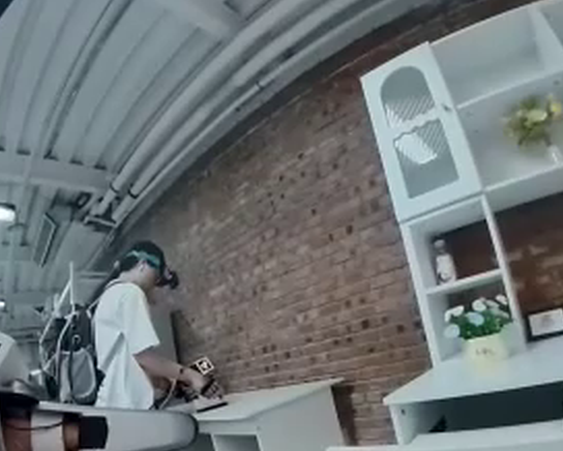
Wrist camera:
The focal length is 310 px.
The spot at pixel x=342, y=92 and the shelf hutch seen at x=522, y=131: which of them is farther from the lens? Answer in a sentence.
The spot at pixel x=342, y=92 is further away.
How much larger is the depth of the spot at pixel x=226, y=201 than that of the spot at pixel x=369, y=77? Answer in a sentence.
The gap is 104 cm.
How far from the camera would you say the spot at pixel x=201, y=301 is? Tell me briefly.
232 cm from the camera.
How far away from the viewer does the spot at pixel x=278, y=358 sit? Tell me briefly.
About 171 cm from the camera.
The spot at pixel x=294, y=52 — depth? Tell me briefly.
191 cm.
